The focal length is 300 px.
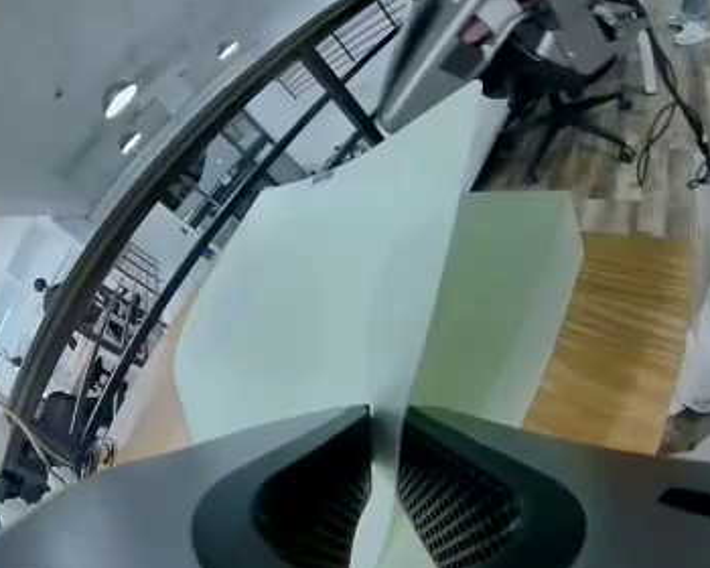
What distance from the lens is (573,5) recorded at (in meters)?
0.102

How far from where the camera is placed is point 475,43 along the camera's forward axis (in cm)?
13.5

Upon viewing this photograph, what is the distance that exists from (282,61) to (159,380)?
932 mm

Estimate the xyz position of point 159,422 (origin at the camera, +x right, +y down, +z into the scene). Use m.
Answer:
(-0.337, 0.240, 0.469)

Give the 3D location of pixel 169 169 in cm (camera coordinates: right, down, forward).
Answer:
(-49.8, -29.3, 72.4)

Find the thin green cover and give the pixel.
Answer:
(356, 307)

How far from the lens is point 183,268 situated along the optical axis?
0.818m

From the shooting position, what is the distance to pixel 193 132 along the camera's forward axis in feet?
2.412

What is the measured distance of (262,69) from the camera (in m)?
0.788

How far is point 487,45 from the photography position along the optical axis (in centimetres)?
13.5

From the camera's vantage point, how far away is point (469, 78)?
15.1 cm

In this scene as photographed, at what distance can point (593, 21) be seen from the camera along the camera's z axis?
0.108 m
